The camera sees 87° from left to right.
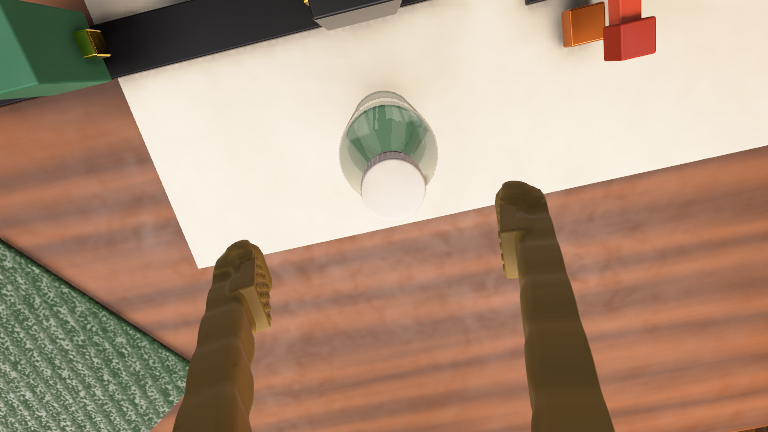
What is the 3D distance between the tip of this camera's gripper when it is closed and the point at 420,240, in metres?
0.326

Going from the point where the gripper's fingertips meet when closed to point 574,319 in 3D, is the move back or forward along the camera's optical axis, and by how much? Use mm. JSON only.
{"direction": "back", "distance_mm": 86}

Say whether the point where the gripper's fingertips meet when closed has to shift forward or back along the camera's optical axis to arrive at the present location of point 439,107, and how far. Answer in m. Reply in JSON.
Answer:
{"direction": "forward", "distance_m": 0.265}

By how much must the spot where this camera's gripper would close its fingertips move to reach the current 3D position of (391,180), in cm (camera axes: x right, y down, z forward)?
(0.5, -2.6, 2.4)

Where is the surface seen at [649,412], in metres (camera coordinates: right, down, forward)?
(0.384, 0.284, 0.593)

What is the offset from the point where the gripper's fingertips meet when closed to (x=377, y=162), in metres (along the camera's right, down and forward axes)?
(-0.001, -0.034, 0.021)

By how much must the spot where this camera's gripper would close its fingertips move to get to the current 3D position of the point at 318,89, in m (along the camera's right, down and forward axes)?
(-0.067, -0.142, 0.257)

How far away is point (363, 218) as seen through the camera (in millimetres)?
480

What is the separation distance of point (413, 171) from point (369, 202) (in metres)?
0.026

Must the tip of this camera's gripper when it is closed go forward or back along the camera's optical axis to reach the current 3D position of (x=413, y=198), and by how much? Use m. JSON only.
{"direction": "forward", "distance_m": 0.027}

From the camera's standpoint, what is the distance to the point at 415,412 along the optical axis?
0.585m

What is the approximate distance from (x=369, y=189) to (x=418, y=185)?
24mm

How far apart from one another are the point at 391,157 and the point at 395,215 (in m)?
0.029

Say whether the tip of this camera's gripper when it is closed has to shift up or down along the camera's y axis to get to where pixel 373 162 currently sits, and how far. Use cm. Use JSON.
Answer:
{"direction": "up", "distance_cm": 3.5}

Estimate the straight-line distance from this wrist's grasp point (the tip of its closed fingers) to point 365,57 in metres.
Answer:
0.301

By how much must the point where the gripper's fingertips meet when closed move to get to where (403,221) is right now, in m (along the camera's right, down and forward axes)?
(0.025, -0.002, 0.309)

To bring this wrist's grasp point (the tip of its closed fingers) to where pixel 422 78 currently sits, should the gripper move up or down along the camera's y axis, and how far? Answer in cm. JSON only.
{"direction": "up", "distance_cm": 15.3}

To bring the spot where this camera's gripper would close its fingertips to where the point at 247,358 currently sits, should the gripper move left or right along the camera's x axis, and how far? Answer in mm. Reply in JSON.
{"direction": "left", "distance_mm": 37}

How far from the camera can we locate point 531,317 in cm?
9.2

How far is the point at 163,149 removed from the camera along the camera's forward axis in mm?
449
